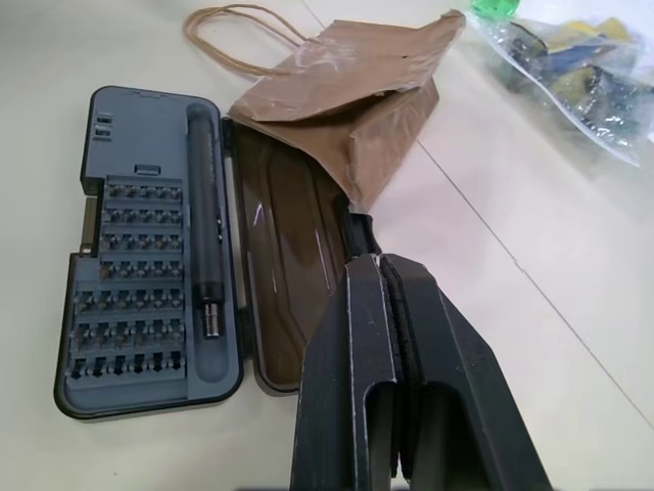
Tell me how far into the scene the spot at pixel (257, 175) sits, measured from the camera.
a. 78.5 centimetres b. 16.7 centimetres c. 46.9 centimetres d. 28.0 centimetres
d. 28.0 centimetres
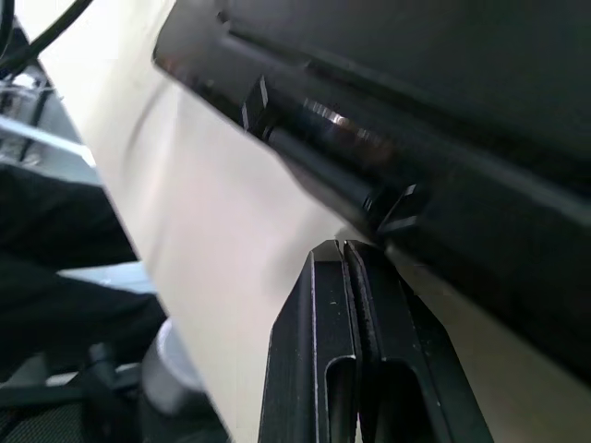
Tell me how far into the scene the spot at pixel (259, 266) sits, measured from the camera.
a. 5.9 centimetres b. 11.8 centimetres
b. 11.8 centimetres
